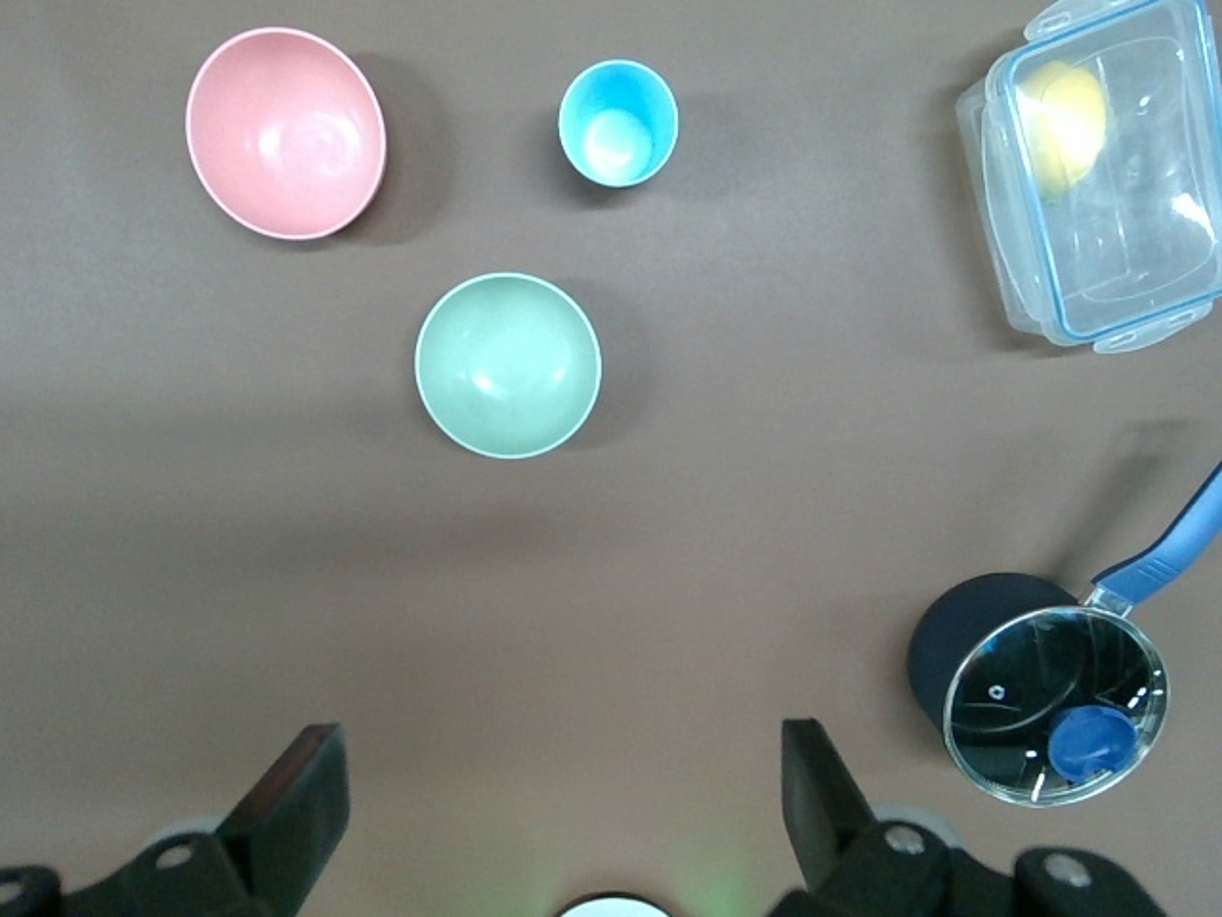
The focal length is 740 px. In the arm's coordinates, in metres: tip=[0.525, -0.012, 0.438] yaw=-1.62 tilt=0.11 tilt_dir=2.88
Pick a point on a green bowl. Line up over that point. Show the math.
Green bowl: at (506, 348)
Where the gripper would land: (609, 414)
Error right in the picture ≈ -0.080 m
Error up in the picture ≈ 0.054 m
Picture right, in the arm's axes = (cos(yaw), sin(yaw)) = (cos(-1.62), sin(-1.62)) = (-0.049, -0.999)
Picture up, in the arm's axes = (-sin(yaw), cos(yaw)) = (0.999, -0.049)
Move = error right × picture right + error up × picture up = -0.080 × (-0.049, -0.999) + 0.054 × (0.999, -0.049) = (0.058, 0.077) m
New position = tip + move = (0.525, -0.012) + (0.058, 0.077) = (0.583, 0.065) m
Length of the move = √(0.058² + 0.077²) = 0.096 m
Lined up before moving (within 0.02 m)? 0.096 ≥ 0.02, so no
